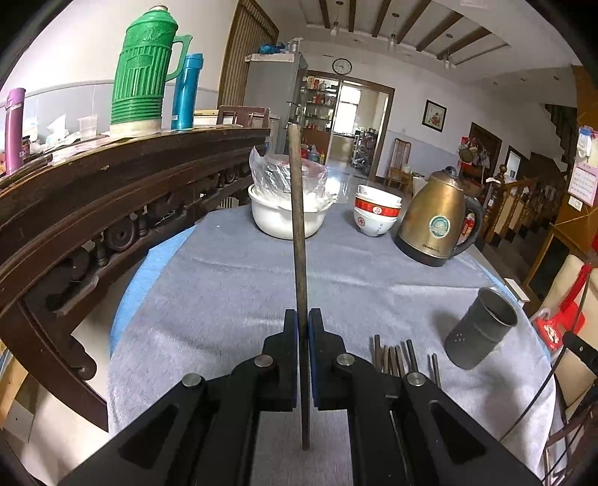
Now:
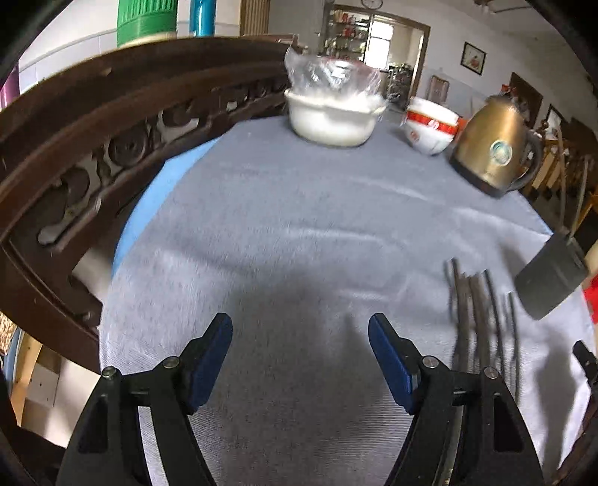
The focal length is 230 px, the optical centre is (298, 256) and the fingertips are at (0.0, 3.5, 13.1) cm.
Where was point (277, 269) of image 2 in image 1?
[238, 350]
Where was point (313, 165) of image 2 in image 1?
[269, 261]
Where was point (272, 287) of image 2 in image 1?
[234, 363]
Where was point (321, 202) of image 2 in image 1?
[273, 296]
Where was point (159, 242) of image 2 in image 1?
[149, 324]
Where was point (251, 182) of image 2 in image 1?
[218, 276]
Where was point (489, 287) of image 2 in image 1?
[411, 353]
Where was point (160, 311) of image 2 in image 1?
[155, 376]
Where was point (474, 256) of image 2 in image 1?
[402, 328]
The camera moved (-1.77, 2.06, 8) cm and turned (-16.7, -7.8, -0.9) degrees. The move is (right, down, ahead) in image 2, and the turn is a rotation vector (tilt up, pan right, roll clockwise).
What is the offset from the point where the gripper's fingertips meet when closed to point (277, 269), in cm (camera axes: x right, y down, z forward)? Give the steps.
Same point in image 1: (238, 350)
Lens distortion: small
Without the rotation = (238, 350) rotated by (16.7, 7.8, 0.9) degrees = (273, 276)
Shift in y = 276 − 269 = 7 px, too small to triangulate
Estimated depth ≈ 18.6 cm
Right of the camera = (x − centre x) × depth / focal length = (277 − 298) × 18.6 / 230 = -1.7 cm
Down from the camera = (y − centre y) × depth / focal length = (269 − 256) × 18.6 / 230 = 1.1 cm
From the fingertips = (right, down, depth) − fingertips = (-1.7, 1.1, 18.6) − (0.0, 3.5, 13.1) = (-1.7, -2.4, 5.5) cm
Between the fingers? no
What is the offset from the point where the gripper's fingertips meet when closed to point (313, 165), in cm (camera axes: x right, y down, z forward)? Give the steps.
Same point in image 1: (269, 261)
Lens distortion: too large to triangulate
Estimated depth ≈ 30.4 cm
Right of the camera ≈ 2.1 cm
Down from the camera ≈ -12.6 cm
From the fingertips = (right, down, depth) − fingertips = (2.1, -12.6, 30.4) − (0.0, 3.5, 13.1) = (2.1, -16.1, 17.3) cm
Between the fingers? no
